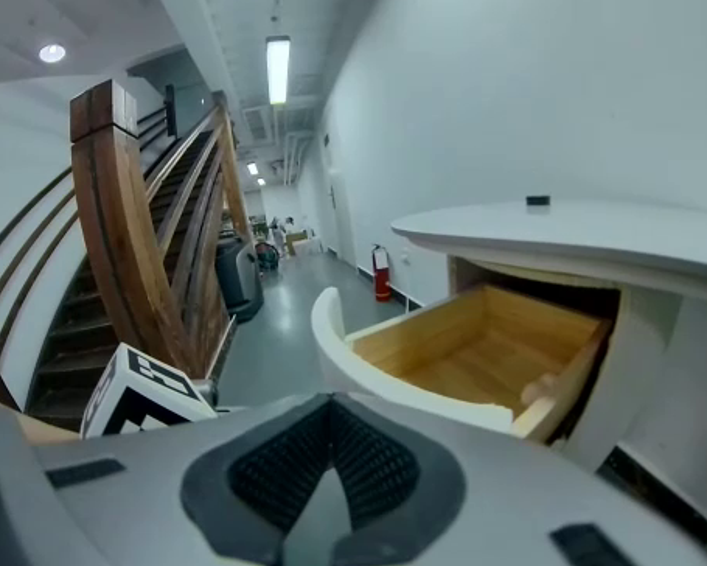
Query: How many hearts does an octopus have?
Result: Three hearts.
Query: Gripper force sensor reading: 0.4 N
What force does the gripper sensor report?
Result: The gripper force sensor reports 0.4 N.
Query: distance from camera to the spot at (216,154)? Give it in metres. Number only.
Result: 1.73
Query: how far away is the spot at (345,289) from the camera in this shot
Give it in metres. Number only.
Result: 2.34
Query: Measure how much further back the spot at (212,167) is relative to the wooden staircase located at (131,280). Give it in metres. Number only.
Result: 1.07
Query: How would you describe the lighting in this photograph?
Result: The scene is lit by artificial ceiling lights, which give it a fairly cool, even illumination.
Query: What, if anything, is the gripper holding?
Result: The gripper does not appear to be holding anything.
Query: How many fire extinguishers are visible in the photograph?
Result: One fire extinguisher.
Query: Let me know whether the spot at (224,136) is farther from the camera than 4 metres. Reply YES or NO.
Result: NO.
